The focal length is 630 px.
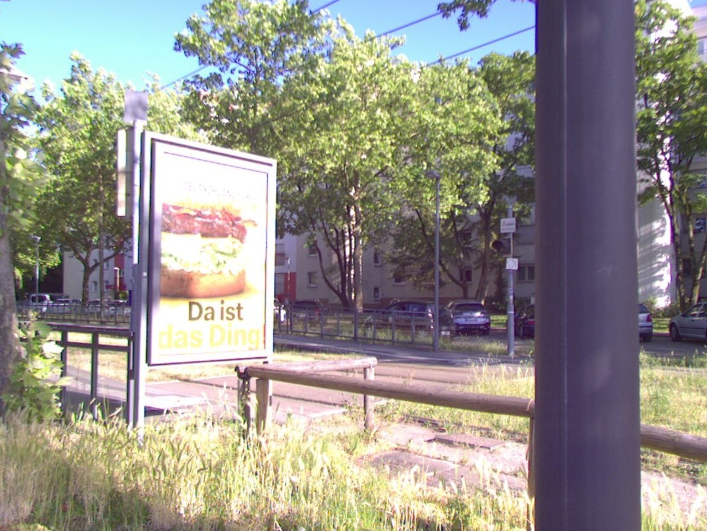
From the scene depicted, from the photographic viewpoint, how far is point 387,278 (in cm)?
5344

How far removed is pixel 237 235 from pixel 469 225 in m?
44.2

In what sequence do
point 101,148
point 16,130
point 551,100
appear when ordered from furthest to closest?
point 101,148 > point 16,130 > point 551,100

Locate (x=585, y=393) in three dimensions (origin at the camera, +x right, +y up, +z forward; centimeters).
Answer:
(314, -168, 847)

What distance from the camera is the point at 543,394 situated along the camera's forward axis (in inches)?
339

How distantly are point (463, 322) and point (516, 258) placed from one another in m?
24.7

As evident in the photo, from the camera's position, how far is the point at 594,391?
333 inches

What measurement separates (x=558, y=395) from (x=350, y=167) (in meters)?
21.9

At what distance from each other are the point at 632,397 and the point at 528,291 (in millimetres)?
39084

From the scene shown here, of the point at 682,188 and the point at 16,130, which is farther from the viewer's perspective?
the point at 682,188

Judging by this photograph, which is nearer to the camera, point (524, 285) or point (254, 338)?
point (254, 338)

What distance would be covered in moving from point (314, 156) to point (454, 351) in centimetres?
1422

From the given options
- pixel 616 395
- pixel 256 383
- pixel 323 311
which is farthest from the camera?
pixel 323 311

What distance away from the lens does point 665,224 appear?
122 ft

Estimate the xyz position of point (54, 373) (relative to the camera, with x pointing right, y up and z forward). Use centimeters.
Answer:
(-259, -91, 544)

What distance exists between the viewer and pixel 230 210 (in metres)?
5.93

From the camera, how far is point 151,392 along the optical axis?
30.5 feet

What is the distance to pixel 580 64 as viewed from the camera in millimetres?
1963

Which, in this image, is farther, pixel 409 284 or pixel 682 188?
pixel 409 284

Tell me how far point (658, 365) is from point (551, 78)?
12587mm

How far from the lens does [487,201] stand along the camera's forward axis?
104 feet

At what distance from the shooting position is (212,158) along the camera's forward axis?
581 centimetres

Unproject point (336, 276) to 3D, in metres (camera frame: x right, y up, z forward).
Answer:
(-1.37, -0.88, 51.41)
